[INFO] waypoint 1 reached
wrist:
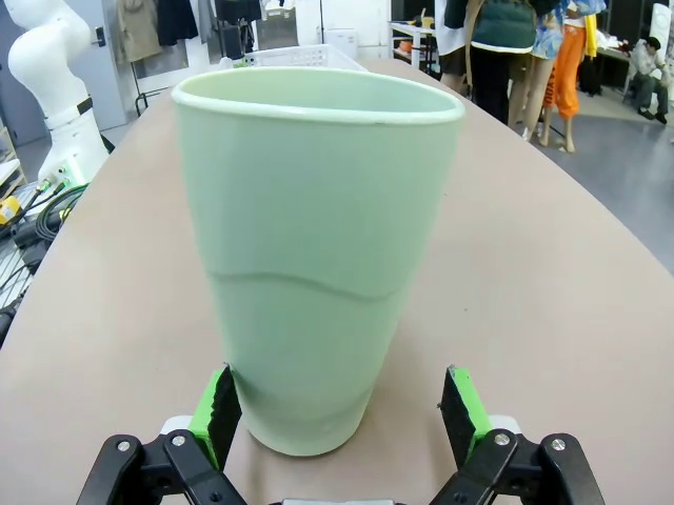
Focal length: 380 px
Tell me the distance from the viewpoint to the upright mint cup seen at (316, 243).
0.086 m

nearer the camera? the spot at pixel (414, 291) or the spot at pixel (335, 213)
the spot at pixel (335, 213)

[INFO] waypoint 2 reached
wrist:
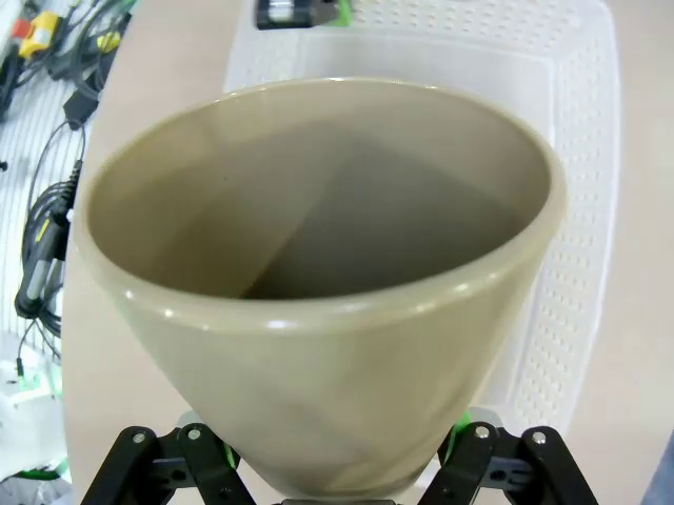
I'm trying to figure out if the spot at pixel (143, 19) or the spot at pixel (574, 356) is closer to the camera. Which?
the spot at pixel (574, 356)

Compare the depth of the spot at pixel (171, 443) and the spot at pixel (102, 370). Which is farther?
the spot at pixel (102, 370)

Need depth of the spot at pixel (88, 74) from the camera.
0.441 m

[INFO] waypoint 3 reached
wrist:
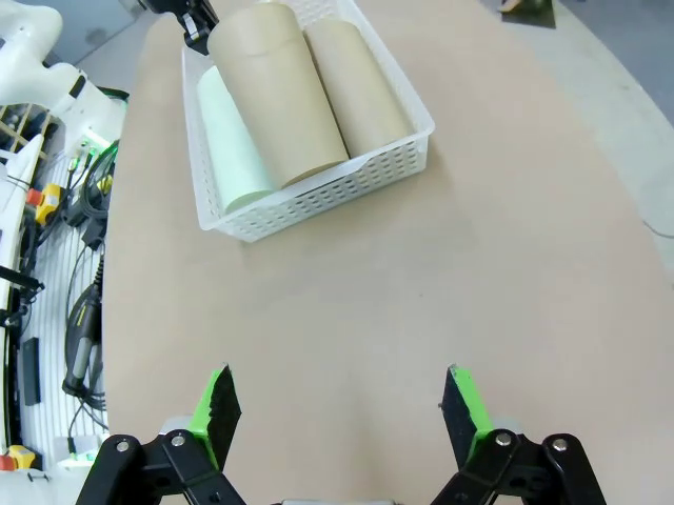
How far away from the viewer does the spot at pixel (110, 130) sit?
0.730 m

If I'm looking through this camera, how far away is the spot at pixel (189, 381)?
0.350 m

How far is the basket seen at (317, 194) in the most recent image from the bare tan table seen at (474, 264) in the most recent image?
0.146 m

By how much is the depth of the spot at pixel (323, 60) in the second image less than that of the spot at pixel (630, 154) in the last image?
0.837 m

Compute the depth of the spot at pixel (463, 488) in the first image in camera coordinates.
0.072 m

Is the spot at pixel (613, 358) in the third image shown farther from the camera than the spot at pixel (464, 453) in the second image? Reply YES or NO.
YES

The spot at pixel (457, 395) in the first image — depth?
0.116 m

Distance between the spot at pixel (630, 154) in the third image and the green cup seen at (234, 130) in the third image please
1.456 m

